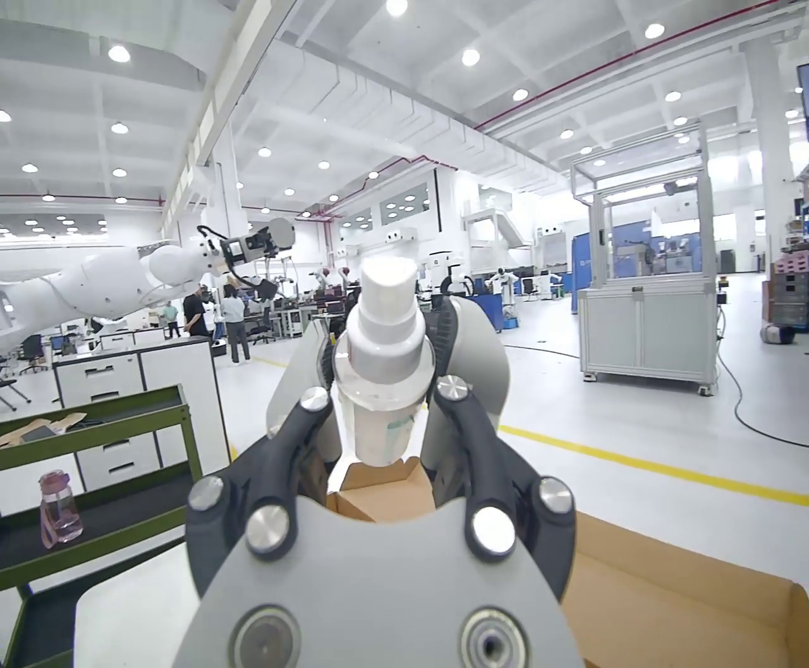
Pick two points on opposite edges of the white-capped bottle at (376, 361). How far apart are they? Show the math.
Real span ~ 3.7 cm
Edge pixels: (333, 366), (433, 356)
Span in pixels = sqrt((433 - 333)**2 + (366 - 356)**2) = 100 px
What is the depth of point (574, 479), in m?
1.402
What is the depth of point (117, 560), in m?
1.030
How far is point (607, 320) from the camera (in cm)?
230.8
